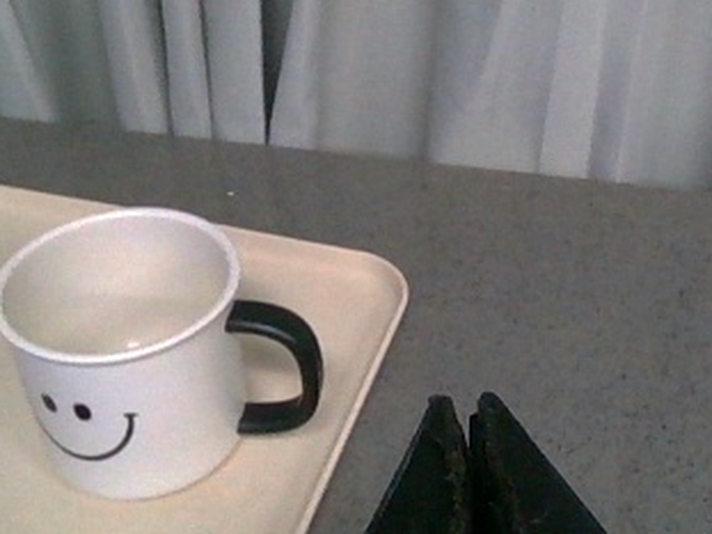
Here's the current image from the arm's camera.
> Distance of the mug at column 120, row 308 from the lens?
0.393 m
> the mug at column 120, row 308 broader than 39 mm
yes
